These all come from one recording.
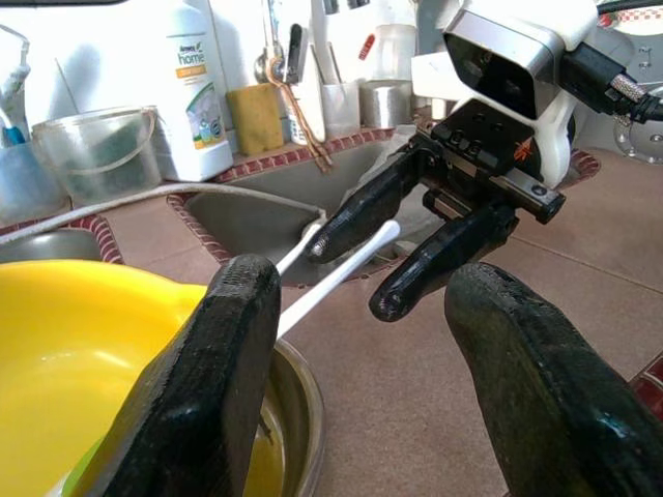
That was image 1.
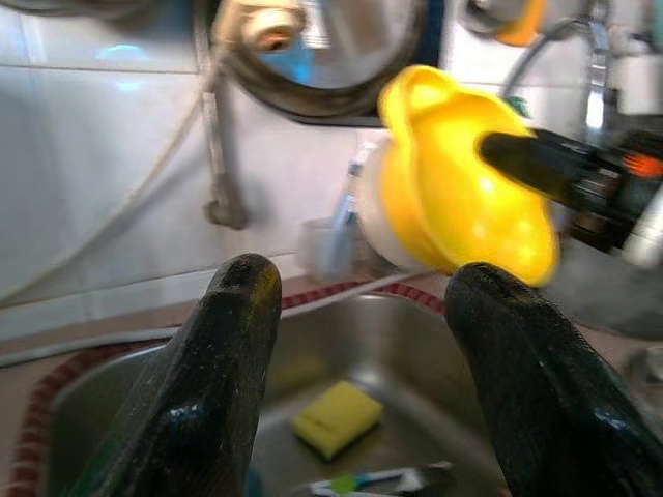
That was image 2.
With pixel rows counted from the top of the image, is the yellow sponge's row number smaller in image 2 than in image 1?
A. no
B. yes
A. no
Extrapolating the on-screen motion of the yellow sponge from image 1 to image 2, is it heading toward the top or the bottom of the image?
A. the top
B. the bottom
B. the bottom
